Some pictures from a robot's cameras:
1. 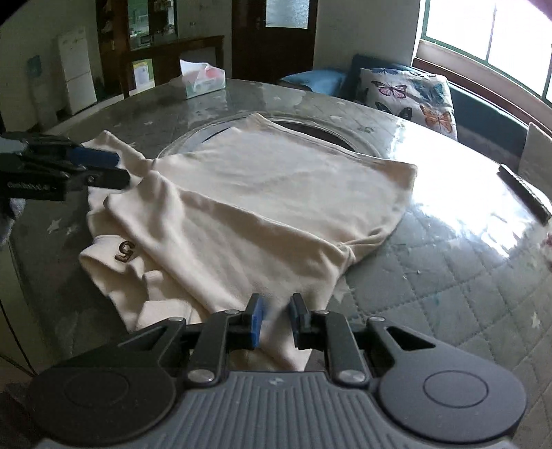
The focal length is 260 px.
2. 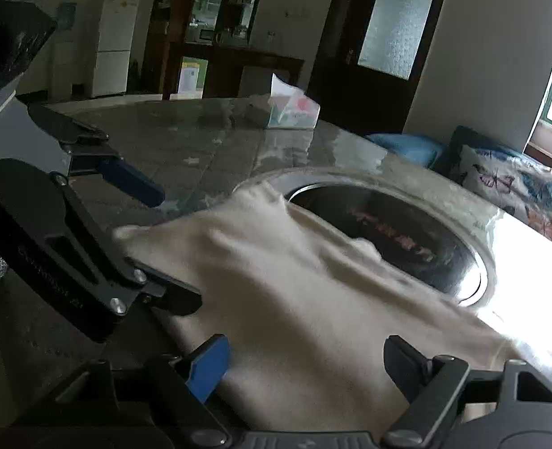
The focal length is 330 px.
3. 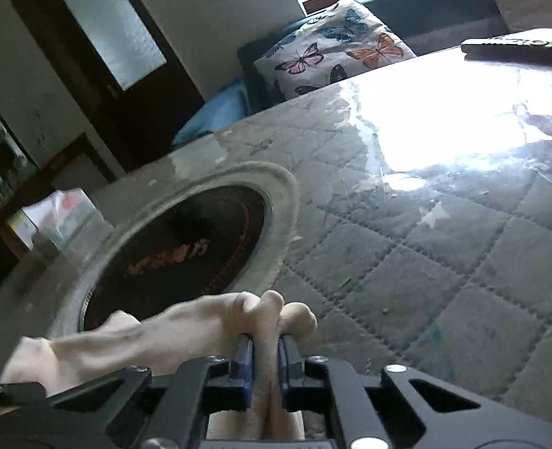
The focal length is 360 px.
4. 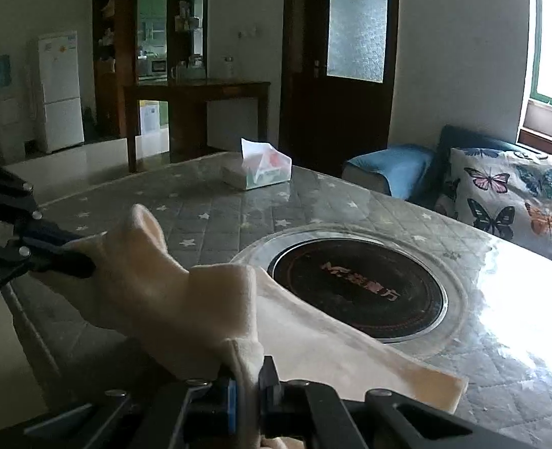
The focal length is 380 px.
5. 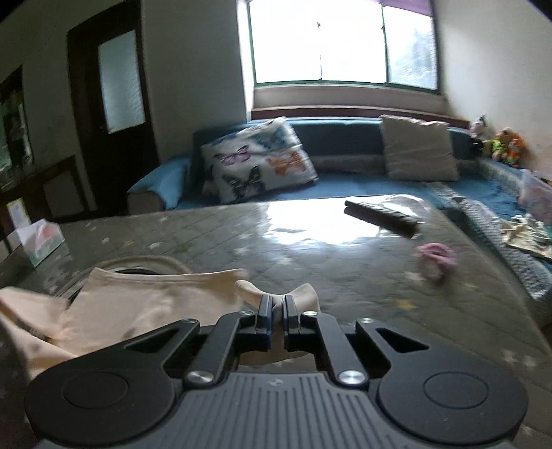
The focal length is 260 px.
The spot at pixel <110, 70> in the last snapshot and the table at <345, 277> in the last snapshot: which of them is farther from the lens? Comparing how far the spot at pixel <110, 70> in the last snapshot and the table at <345, 277> in the last snapshot are from the camera, the farther is the spot at pixel <110, 70> in the last snapshot.
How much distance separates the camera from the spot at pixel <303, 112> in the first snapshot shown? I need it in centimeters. The spot at pixel <303, 112> in the first snapshot shown is at a depth of 46.2 cm.
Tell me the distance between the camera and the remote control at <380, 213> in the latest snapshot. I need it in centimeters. The remote control at <380, 213> in the latest snapshot has a depth from the camera of 47.2 cm.
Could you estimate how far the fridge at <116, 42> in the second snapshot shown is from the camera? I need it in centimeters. The image puts the fridge at <116, 42> in the second snapshot shown at a depth of 339.2 cm.
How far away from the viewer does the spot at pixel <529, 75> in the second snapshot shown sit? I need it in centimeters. The distance from the camera to the spot at pixel <529, 75> in the second snapshot shown is 137.7 cm.
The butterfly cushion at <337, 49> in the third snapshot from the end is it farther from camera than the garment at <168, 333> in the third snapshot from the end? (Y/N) Y
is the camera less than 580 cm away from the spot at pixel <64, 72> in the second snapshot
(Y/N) Y
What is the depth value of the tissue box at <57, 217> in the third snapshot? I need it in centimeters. The distance from the camera to the tissue box at <57, 217> in the third snapshot comes out to 56.7 cm.
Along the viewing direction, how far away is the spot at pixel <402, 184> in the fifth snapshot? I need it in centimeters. The camera is separated from the spot at pixel <402, 184> in the fifth snapshot by 153.9 cm.
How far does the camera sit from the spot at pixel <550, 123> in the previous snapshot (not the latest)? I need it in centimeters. From where the picture was taken, the spot at pixel <550, 123> in the previous snapshot (not the latest) is about 195.3 cm away.
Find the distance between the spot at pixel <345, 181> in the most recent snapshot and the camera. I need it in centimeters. The spot at pixel <345, 181> in the most recent snapshot lies at roughly 160.2 cm from the camera.
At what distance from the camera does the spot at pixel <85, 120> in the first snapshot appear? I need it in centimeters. The image puts the spot at pixel <85, 120> in the first snapshot at a depth of 49.4 cm.
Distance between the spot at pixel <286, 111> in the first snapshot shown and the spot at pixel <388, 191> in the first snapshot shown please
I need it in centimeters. The estimated distance from the spot at pixel <388, 191> in the first snapshot shown to the spot at pixel <286, 111> in the first snapshot shown is 28.8 cm.
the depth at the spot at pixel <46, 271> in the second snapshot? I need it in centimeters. The distance from the camera to the spot at pixel <46, 271> in the second snapshot comes out to 10.0 cm.
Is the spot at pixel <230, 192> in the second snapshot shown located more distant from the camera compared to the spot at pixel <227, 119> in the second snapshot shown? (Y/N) N
